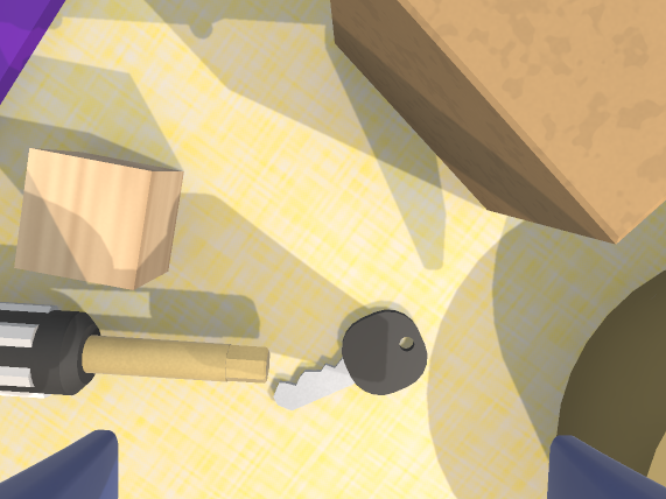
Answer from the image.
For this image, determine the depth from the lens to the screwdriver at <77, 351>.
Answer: roughly 0.154 m
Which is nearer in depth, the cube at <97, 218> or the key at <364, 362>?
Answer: the cube
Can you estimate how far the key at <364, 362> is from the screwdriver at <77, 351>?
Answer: roughly 0.073 m
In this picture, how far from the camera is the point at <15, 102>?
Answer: roughly 0.165 m
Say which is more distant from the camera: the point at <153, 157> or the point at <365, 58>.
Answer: the point at <153, 157>
